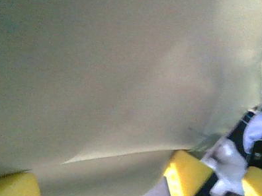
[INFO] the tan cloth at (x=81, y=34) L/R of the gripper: left
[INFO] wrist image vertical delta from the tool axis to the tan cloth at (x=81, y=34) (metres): up by 0.053
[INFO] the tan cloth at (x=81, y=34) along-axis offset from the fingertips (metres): 0.011
